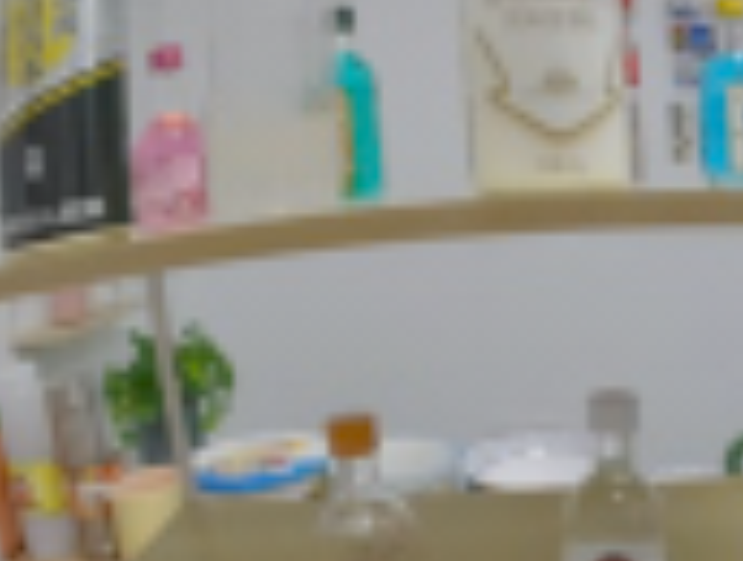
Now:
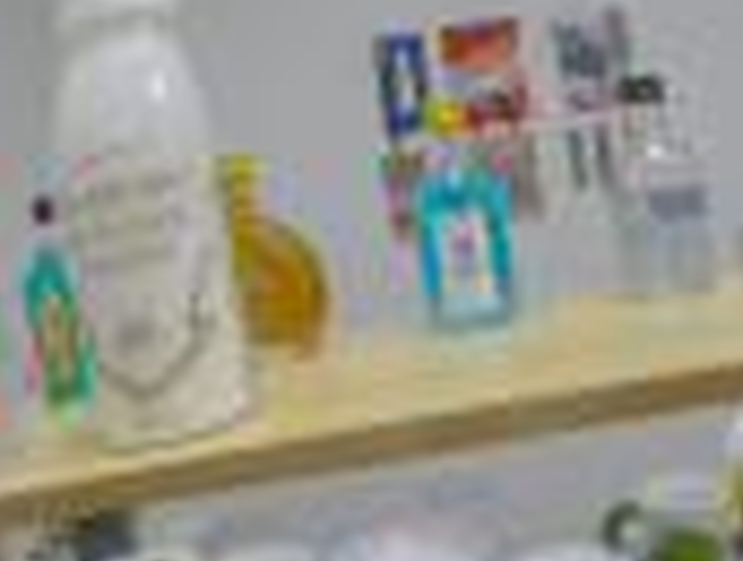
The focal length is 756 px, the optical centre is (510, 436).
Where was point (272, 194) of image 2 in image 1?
hidden
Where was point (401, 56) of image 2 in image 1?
hidden
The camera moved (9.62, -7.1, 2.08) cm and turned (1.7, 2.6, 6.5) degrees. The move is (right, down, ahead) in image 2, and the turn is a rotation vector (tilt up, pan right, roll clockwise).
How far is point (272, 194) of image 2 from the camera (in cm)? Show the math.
In image 1: hidden, so can't triangulate
Depth: about 187.2 cm
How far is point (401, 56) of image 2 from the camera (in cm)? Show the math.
In image 1: hidden, so can't triangulate
Depth: about 179.5 cm
